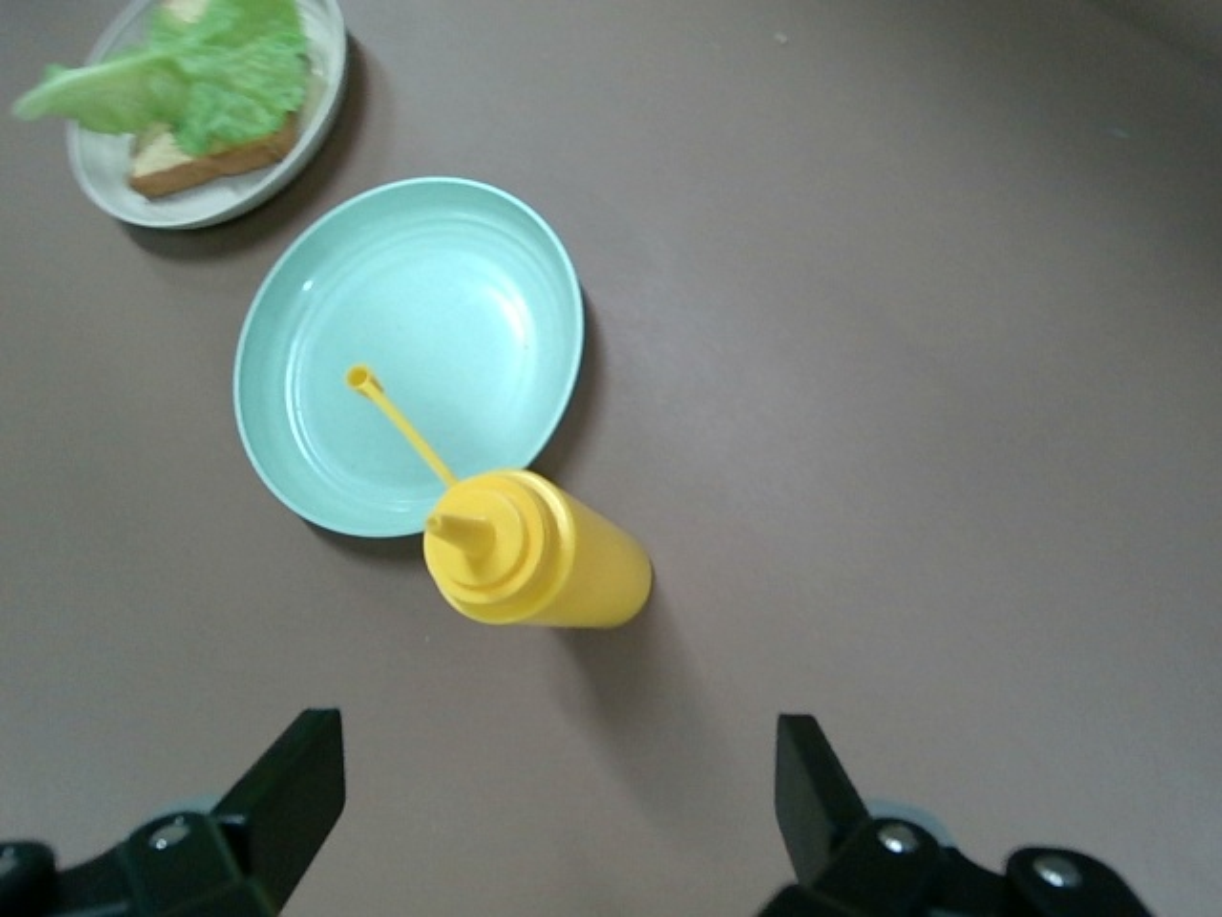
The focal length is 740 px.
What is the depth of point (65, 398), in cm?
46.1
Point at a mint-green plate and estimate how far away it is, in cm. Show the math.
Position in the image: (434, 281)
Edge pixels: (247, 448), (566, 255)
Size in pixels = √((566 − 247)² + (448 − 255)²) = 373 px
Real size ≈ 19.7 cm
Distance from the camera = focal length × real size ÷ size in pixels = 740 × 19.7 ÷ 373 = 39.1 cm
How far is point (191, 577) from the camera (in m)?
0.408
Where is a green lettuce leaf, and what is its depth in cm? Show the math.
Position in the image: (218, 77)
Edge pixels: (44, 77), (306, 77)
Size in pixels = 306 − 44 = 262 px
Real size ≈ 15.3 cm
Distance from the camera = focal length × real size ÷ size in pixels = 740 × 15.3 ÷ 262 = 43.2 cm
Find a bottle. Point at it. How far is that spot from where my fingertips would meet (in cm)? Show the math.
Where the fingertips would meet: pixel (567, 730), depth ≈ 16.4 cm
Bottle: pixel (520, 553), depth ≈ 20.9 cm
Ahead = object depth − fingertip depth = 20.9 − 16.4 = 4.5 cm
Right of the fingertips ≈ -1.6 cm
Down from the fingertips ≈ -3.4 cm
Total distance = √(ahead² + right² + down²) = √(4.5² + (-1.6)² + (-3.4)²) = 5.9 cm
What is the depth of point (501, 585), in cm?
21.0
